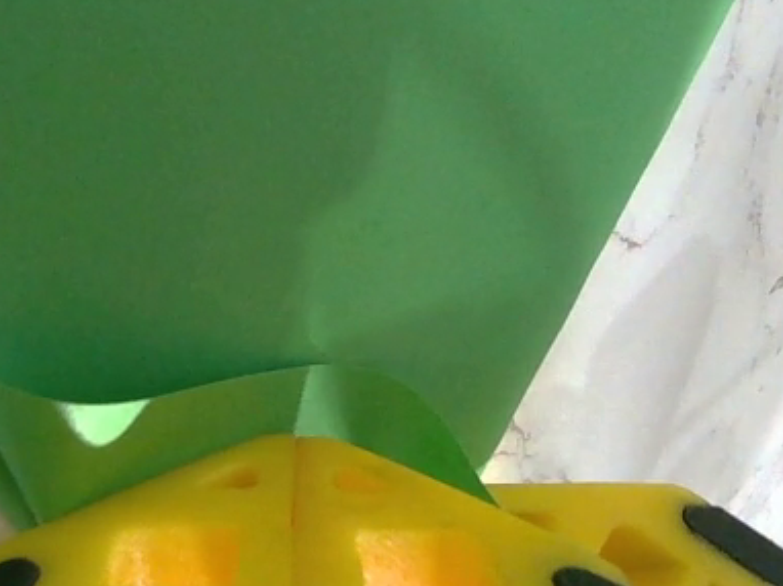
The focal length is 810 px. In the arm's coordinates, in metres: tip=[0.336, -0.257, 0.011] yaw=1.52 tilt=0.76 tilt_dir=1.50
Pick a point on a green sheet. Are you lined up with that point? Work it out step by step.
Green sheet: at (351, 19)
Going straight down, the gripper lands at: (292, 478)
Gap right in the picture ≈ 0.006 m
Gap up in the picture ≈ 0.054 m
Picture right, in the arm's axes = (cos(yaw), sin(yaw)) = (cos(1.52), sin(1.52)) = (0.051, 0.999)
Picture up, in the arm's axes = (-sin(yaw), cos(yaw)) = (-0.999, 0.051)
Move = gap right × picture right + gap up × picture up = 0.006 × (0.051, 0.999) + 0.054 × (-0.999, 0.051) = (-0.054, 0.009) m
Target = tip + move = (0.336, -0.257) + (-0.054, 0.009) = (0.282, -0.248) m
Length of the move = √((-0.054)² + 0.009²) = 0.055 m
Lined up (within 0.02 m)? 0.055 ≥ 0.02, so no
